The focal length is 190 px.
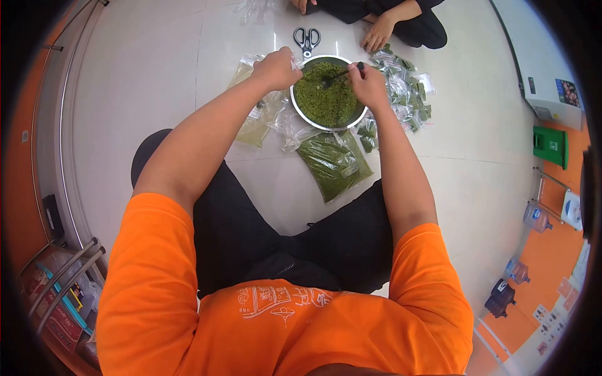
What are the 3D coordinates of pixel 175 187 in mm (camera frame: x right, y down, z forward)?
(-146, -8, 191)

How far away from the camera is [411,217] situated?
0.304 meters

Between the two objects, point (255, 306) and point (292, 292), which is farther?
point (292, 292)

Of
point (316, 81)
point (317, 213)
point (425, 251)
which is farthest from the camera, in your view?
point (317, 213)

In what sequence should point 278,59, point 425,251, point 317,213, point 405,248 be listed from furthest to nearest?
point 317,213 → point 278,59 → point 405,248 → point 425,251

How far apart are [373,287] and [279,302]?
313 mm

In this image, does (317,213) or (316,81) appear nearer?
(316,81)

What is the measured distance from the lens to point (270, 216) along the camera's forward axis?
2.087 feet

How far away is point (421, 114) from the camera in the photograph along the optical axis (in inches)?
23.00

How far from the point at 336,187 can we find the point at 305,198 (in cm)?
11.0

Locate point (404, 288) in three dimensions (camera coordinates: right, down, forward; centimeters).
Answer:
(15.2, 13.8, 23.2)

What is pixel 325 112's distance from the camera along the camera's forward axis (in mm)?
530

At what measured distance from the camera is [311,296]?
0.841ft

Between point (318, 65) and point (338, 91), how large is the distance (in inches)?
4.06

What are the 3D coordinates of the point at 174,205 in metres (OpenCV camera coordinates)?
(-0.137, 0.011, 0.177)

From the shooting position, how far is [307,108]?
1.698 feet

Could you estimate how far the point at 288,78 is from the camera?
32.9cm

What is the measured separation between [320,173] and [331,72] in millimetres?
320

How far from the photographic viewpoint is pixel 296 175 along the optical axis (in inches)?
24.46

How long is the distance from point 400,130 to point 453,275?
28.3 cm

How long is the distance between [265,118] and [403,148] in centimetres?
39.5

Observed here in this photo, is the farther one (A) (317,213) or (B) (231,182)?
(A) (317,213)

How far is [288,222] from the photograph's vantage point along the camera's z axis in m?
0.647
